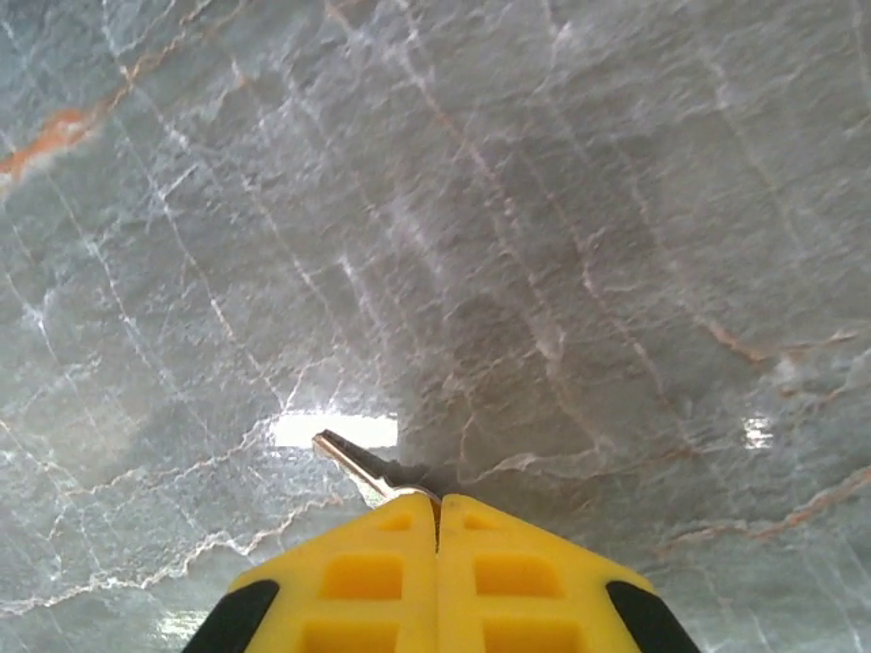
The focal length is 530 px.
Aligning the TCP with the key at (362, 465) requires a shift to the left.
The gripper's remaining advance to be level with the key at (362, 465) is 9 mm.
